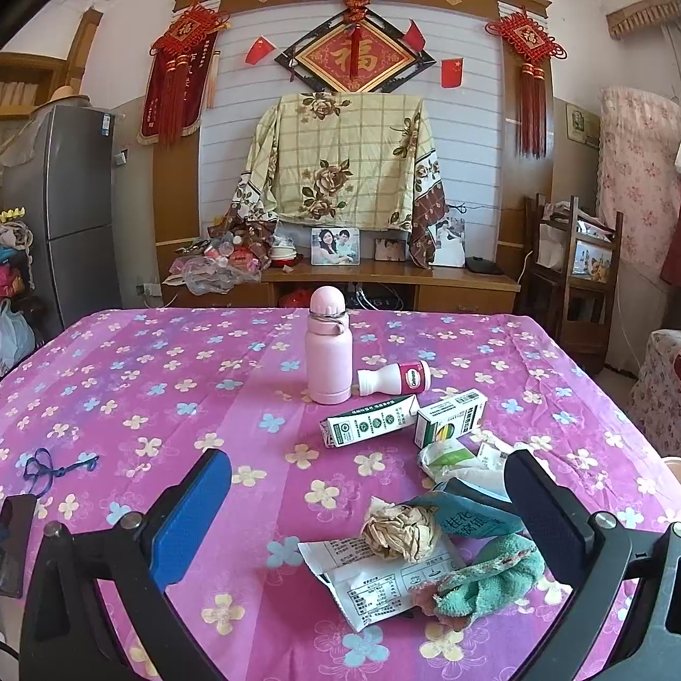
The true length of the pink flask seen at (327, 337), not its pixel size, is 17cm.
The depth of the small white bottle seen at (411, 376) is 48cm.
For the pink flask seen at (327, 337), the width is 6cm.
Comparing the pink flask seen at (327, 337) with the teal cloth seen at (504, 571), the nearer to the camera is the teal cloth.
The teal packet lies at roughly 22cm from the camera.
